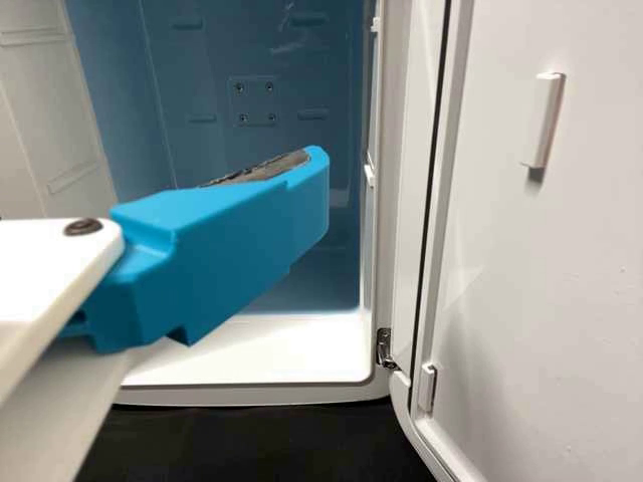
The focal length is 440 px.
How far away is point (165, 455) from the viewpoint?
1.074 ft

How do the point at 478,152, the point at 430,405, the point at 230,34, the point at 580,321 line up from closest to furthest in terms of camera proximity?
the point at 580,321 → the point at 478,152 → the point at 430,405 → the point at 230,34

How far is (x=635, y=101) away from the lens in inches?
5.36

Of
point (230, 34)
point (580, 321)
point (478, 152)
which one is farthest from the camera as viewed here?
point (230, 34)

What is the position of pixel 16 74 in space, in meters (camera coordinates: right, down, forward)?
(-0.174, -0.097, 0.256)

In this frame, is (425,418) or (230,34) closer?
(425,418)

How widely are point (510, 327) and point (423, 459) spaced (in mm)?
148

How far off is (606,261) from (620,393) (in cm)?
5.0

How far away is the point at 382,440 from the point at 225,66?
0.363 meters

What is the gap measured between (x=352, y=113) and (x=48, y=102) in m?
0.270

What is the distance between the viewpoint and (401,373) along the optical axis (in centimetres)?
30.7

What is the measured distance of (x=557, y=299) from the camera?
179 millimetres

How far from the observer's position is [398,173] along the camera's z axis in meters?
0.261

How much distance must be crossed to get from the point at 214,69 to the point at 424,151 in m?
0.283

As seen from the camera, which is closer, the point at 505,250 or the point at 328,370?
the point at 505,250

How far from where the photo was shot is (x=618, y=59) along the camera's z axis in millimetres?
138

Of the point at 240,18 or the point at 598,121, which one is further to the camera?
the point at 240,18

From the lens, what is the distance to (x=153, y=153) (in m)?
0.463

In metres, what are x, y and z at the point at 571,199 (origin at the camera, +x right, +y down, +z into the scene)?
(0.094, -0.016, 0.164)

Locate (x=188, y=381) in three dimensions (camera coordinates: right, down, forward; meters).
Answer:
(-0.103, 0.112, 0.353)

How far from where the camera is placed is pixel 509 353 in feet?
0.692

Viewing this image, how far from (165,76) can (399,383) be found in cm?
35.7

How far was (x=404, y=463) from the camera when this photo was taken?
309 mm
